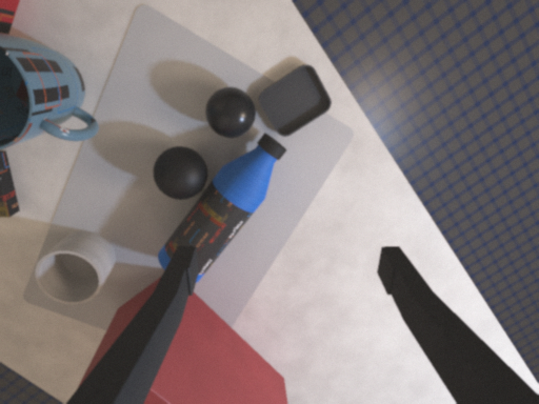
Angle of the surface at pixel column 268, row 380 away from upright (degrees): 0 deg
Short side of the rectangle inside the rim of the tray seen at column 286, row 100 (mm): 52 millimeters
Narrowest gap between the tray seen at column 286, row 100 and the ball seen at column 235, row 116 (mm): 10 millimeters
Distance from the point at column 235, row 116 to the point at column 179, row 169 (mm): 76 millimeters
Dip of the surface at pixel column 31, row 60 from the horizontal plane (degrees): 89 deg
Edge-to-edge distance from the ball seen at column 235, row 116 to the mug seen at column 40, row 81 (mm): 102 millimeters
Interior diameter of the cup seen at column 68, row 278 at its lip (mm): 62 millimeters
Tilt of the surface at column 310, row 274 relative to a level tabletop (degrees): 0 deg
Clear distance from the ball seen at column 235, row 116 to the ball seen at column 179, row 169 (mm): 29 millimeters
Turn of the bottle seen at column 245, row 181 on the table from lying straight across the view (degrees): 52 deg
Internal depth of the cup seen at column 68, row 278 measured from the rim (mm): 46 millimeters
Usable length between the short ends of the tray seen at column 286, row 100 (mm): 64 millimeters
